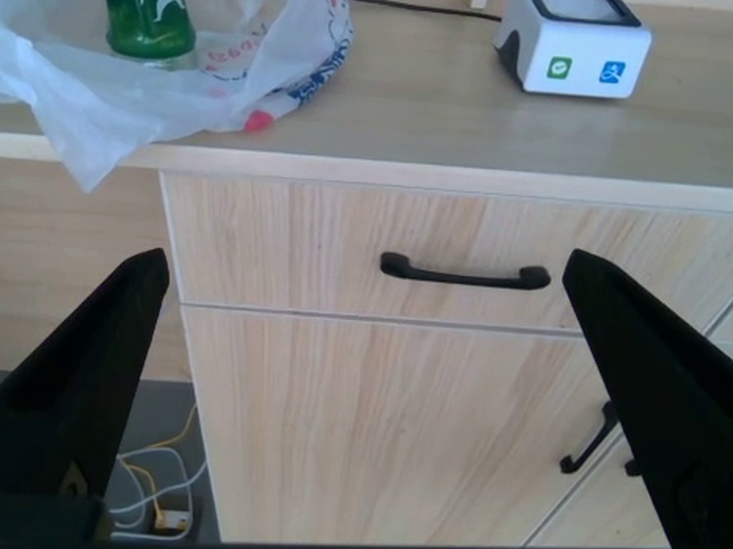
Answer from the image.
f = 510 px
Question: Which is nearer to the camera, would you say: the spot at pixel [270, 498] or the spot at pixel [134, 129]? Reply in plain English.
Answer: In the comparison between the spot at pixel [270, 498] and the spot at pixel [134, 129], the closer to the camera is the spot at pixel [134, 129].

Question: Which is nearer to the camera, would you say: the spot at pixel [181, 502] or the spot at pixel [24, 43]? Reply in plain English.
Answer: In the comparison between the spot at pixel [181, 502] and the spot at pixel [24, 43], the closer to the camera is the spot at pixel [24, 43].

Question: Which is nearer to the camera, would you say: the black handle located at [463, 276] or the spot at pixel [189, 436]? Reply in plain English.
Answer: In the comparison between the black handle located at [463, 276] and the spot at pixel [189, 436], the closer to the camera is the black handle located at [463, 276].

